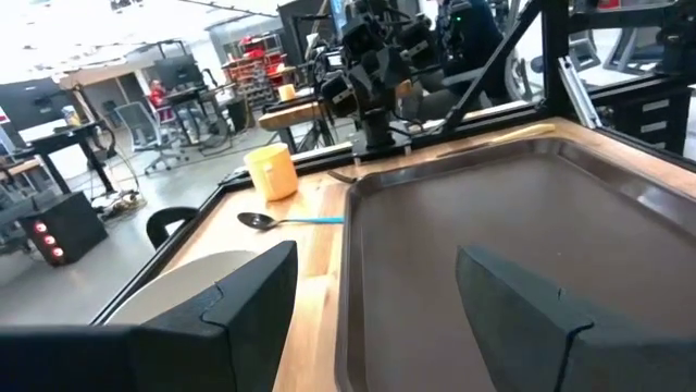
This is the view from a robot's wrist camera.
### Tell me which way, left or right, the TCP should go for the tray at <489, 219>.
right

### How far does the hand need to go straight ahead to be even with the tray at <489, 219>? Give it in inches.
~12.0 inches

